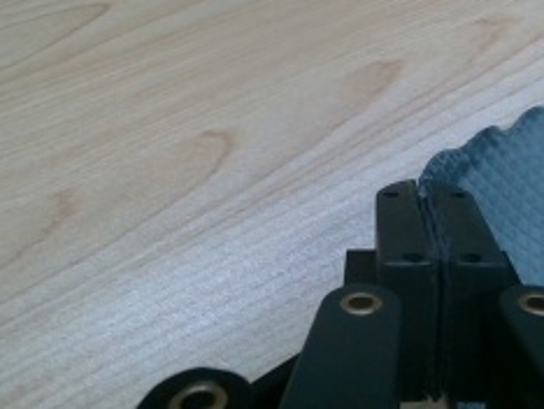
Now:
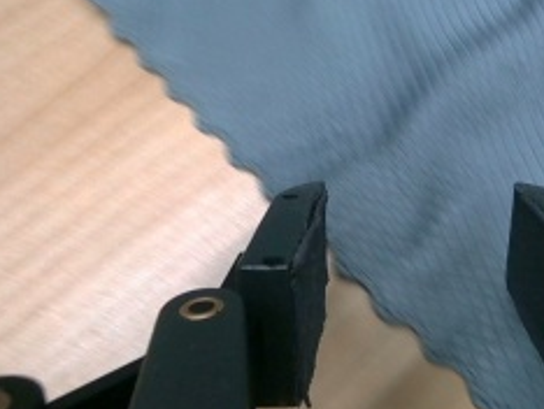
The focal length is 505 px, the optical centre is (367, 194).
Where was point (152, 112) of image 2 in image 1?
out of view
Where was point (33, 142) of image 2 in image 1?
out of view
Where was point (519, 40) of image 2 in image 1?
out of view
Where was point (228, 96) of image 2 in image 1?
out of view
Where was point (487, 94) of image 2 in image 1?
out of view
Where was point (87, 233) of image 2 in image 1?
out of view
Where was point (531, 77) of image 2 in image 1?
out of view
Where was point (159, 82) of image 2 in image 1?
out of view
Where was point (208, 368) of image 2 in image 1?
on the gripper
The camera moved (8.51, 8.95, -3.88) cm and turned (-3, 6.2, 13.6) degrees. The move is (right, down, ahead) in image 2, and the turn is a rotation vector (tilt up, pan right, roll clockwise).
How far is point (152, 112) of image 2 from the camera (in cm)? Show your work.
Same point in image 1: out of view, so can't triangulate
Depth: about 13.2 cm
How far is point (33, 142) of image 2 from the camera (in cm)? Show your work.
Same point in image 1: out of view, so can't triangulate
Depth: about 12.9 cm
